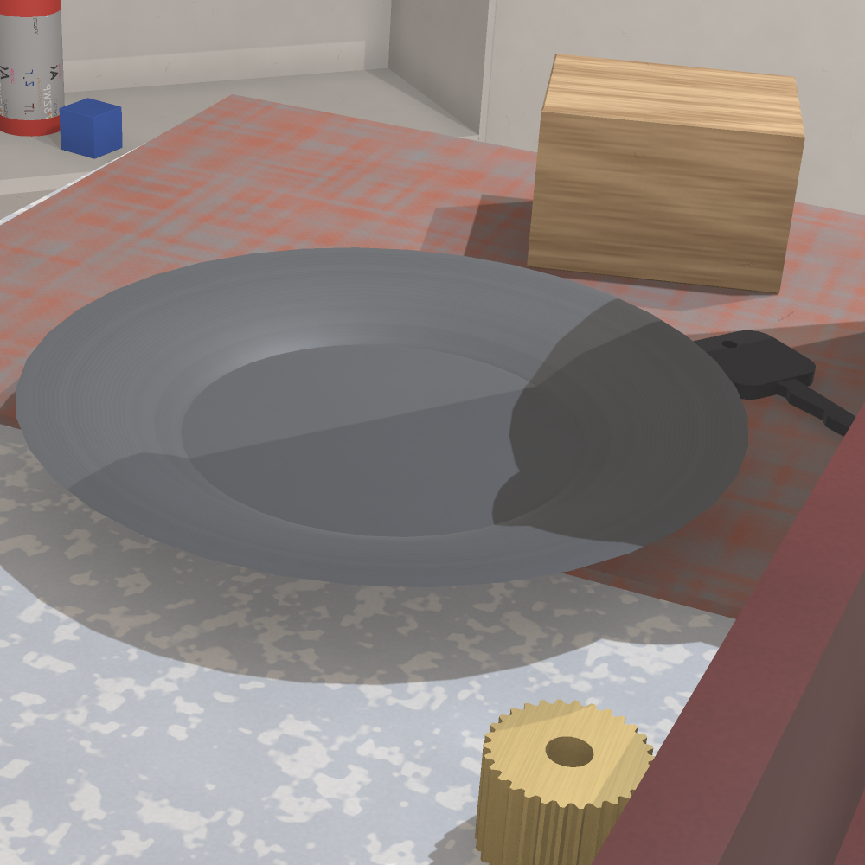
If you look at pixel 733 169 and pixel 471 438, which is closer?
pixel 471 438

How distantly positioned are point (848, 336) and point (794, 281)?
0.035 meters

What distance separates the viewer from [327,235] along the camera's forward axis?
0.490 metres

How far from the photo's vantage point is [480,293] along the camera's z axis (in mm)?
433

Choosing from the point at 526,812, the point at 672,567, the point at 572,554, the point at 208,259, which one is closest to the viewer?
the point at 526,812

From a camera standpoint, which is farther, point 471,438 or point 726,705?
point 471,438

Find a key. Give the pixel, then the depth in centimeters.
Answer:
(773,374), 42.2 centimeters

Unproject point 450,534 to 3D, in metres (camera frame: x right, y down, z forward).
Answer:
(0.003, 0.020, 0.349)

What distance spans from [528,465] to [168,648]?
0.300ft

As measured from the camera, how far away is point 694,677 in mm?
324

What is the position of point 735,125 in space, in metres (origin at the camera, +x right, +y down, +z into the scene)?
(0.077, -0.078, 0.456)

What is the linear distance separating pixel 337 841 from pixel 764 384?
18.1 centimetres

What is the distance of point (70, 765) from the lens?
0.292 metres

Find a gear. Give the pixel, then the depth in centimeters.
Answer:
(555, 783), 26.7 centimeters

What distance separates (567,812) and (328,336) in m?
0.182

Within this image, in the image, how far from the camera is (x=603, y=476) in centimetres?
36.6

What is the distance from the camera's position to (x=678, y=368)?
40.0 centimetres

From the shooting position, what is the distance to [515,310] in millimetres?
427

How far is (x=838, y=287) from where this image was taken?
480 millimetres
